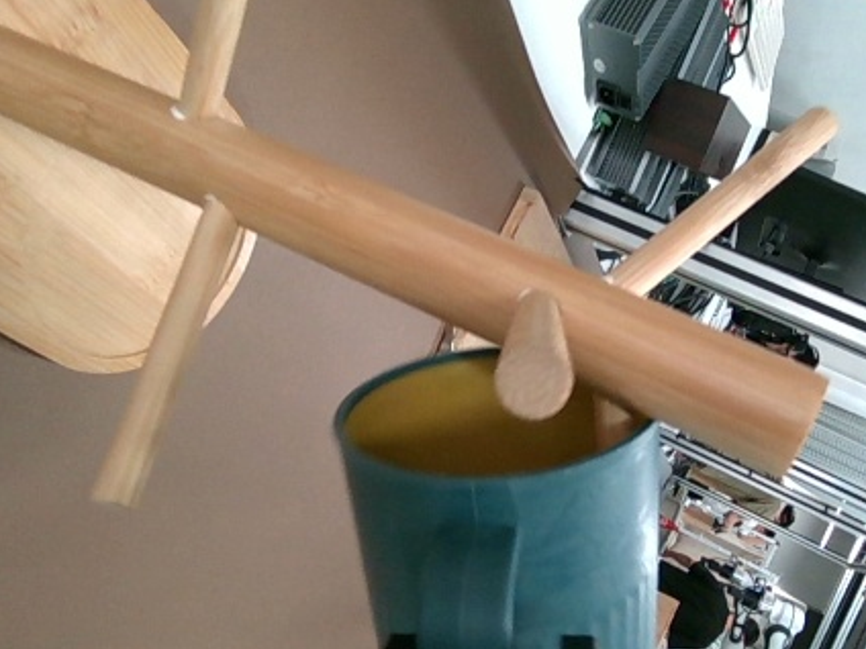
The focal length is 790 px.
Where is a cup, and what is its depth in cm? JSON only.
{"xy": [505, 529], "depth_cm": 15.3}
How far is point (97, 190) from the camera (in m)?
0.319
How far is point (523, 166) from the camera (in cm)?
72.1
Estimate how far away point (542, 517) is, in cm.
15.5
